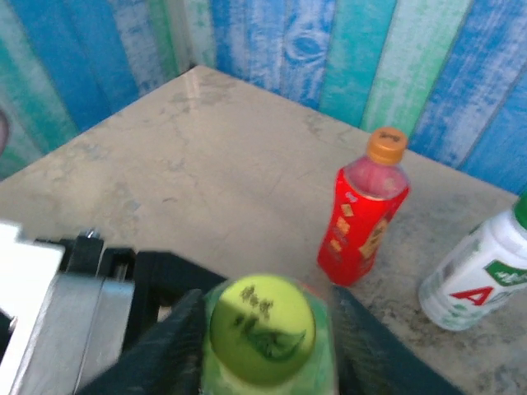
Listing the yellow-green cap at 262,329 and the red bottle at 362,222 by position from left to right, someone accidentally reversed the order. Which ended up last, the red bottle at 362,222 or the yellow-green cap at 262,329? The yellow-green cap
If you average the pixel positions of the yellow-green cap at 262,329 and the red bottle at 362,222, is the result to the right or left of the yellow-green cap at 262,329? Right
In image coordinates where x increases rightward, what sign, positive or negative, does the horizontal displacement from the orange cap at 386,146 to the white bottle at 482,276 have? Positive
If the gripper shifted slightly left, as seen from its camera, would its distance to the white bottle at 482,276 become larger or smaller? Larger
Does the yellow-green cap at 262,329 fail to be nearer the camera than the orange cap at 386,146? No
